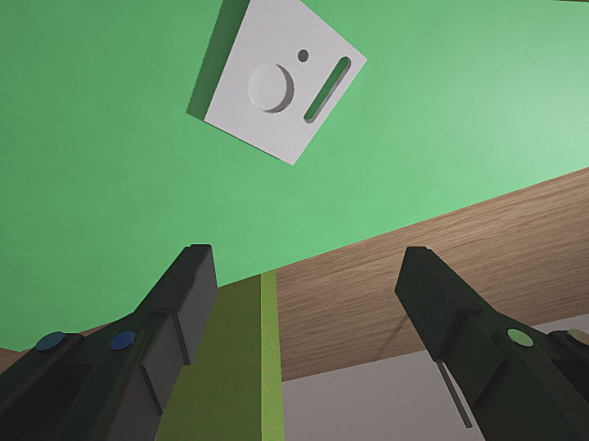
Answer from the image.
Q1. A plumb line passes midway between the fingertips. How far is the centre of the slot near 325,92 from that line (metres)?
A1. 0.05 meters

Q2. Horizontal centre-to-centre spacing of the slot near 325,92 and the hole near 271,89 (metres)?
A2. 0.06 meters

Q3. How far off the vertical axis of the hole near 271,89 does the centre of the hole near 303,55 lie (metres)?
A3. 0.04 meters

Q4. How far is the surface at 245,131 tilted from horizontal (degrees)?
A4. 0 deg

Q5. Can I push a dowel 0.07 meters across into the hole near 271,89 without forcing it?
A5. No

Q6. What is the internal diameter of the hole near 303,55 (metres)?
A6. 0.01 meters

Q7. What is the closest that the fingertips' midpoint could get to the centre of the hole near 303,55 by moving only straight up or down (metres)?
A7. 0.04 meters

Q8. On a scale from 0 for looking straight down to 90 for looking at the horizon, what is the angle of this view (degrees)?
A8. 45 deg

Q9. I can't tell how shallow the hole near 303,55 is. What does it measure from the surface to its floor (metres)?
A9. 0.01 meters

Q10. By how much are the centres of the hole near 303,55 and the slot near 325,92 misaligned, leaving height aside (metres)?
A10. 0.04 meters

